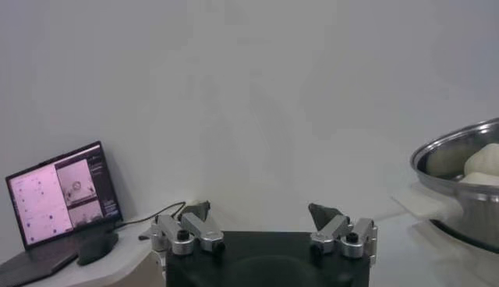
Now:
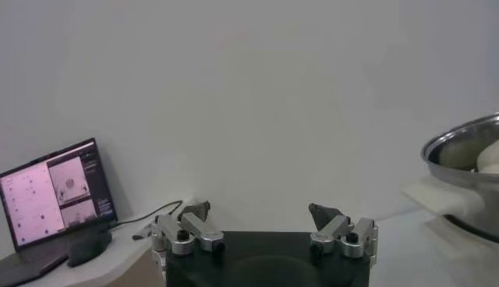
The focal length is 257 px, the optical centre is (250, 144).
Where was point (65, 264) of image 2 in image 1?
[75, 263]
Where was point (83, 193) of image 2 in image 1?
[89, 194]
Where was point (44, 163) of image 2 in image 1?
[52, 165]
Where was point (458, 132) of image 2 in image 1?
[446, 141]
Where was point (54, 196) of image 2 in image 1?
[62, 197]
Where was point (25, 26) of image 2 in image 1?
[33, 32]
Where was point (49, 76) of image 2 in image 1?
[56, 81]
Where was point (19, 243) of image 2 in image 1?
[29, 242]
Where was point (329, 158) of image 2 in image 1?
[326, 161]
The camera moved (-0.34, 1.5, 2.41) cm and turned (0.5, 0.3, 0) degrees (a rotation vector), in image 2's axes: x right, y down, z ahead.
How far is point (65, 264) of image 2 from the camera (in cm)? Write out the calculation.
Same point in image 1: (75, 263)
Lens distortion: small
With the camera's turn undone = (75, 263) rotated by (-0.5, -0.3, 0) degrees = (72, 266)
Disparity in x = 72 - 65 = 7 px, too small to triangulate
Depth by eye ~ 51.7 cm
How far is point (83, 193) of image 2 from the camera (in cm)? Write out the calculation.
Same point in image 1: (89, 194)
Lens distortion: small
With the camera's turn undone = (89, 194) rotated by (-0.5, -0.3, 0) degrees = (87, 197)
Disparity in x = 87 - 83 = 4 px, too small to triangulate
Depth by eye ~ 74.7 cm
